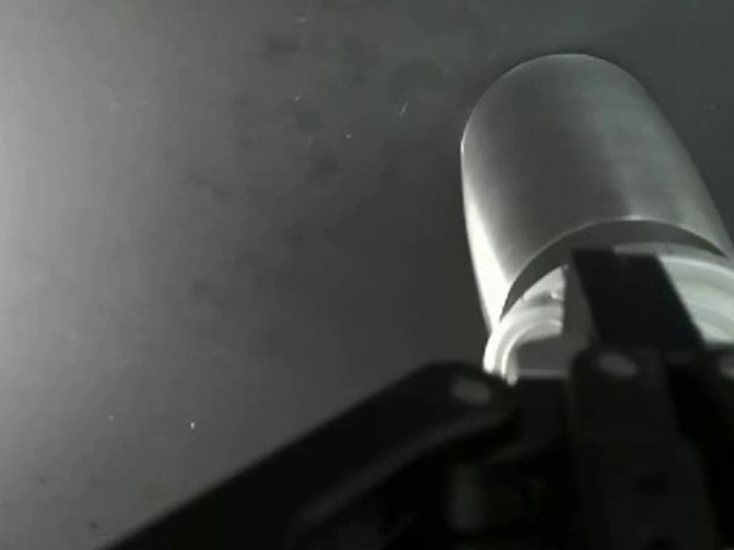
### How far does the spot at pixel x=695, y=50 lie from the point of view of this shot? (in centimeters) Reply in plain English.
From the viewpoint of this photo, the spot at pixel x=695, y=50 is 47 centimeters away.

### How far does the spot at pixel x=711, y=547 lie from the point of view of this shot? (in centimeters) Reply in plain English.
From the viewpoint of this photo, the spot at pixel x=711, y=547 is 9 centimeters away.

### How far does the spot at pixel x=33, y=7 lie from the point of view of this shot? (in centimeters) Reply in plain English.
From the viewpoint of this photo, the spot at pixel x=33, y=7 is 49 centimeters away.

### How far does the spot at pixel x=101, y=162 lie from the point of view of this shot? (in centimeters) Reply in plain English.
From the viewpoint of this photo, the spot at pixel x=101, y=162 is 52 centimeters away.

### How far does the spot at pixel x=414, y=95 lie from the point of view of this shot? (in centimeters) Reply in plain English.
From the viewpoint of this photo, the spot at pixel x=414, y=95 is 49 centimeters away.

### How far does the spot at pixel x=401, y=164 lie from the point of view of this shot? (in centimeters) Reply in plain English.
From the viewpoint of this photo, the spot at pixel x=401, y=164 is 50 centimeters away.

